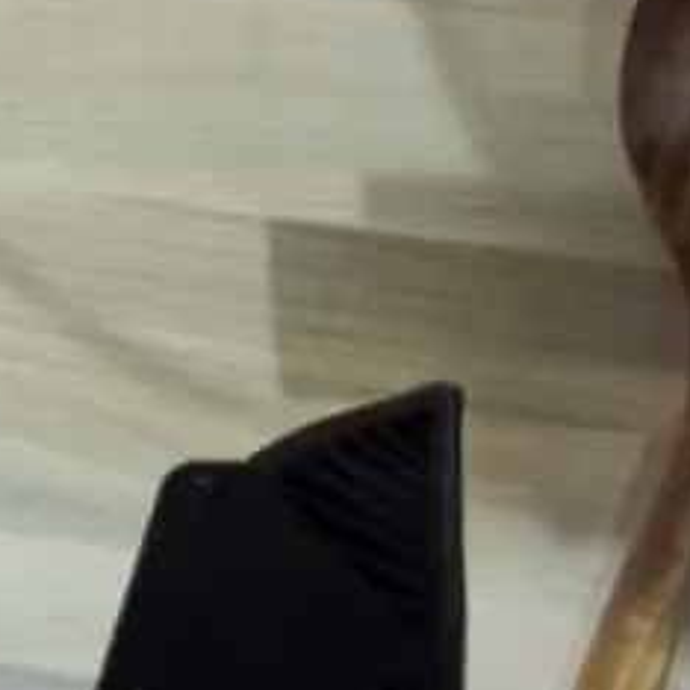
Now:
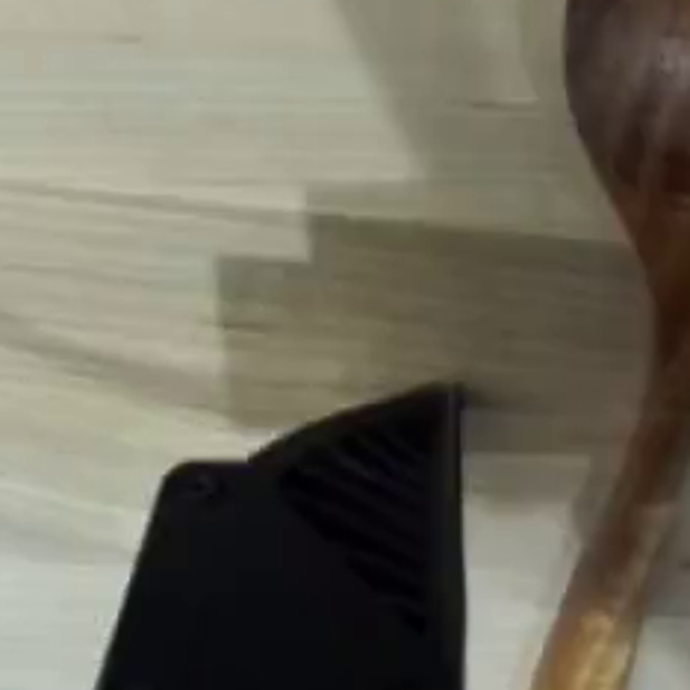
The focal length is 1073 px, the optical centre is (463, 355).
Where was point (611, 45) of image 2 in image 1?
[662, 90]
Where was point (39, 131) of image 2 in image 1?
[170, 157]
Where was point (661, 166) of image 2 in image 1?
out of view
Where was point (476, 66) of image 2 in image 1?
[545, 109]
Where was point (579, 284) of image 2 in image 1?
[629, 305]
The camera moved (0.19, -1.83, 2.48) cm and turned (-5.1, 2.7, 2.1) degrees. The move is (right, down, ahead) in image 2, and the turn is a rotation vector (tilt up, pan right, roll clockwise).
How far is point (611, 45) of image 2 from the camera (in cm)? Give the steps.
Same point in image 1: (662, 90)
Lens distortion: small
Without the rotation = (662, 90) rotated by (5.1, -2.7, -2.1) degrees = (603, -18)
Shift in y = -18 - 45 = -63 px
Pixels from centre = -18 - 355 = -373 px
Depth = (focal length * move down - pixels from centre * move ahead) / shift = (1073 * (-1.83) - (-373) * 2.48) / (-63) = (-1963.59 - (-925.04)) / (-63) = -1038.55 / (-63) = 16.5 cm
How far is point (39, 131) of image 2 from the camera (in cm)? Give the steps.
Same point in image 1: (170, 157)
Lens distortion: small
Without the rotation = (170, 157) rotated by (5.1, -2.7, -2.1) degrees = (99, 65)
Shift in y = 65 - 131 = -66 px
Pixels from centre = 65 - 355 = -290 px
Depth = (focal length * move down - pixels from centre * move ahead) / shift = (1073 * (-1.83) - (-290) * 2.48) / (-66) = (-1963.59 - (-719.2)) / (-66) = -1244.39 / (-66) = 18.9 cm
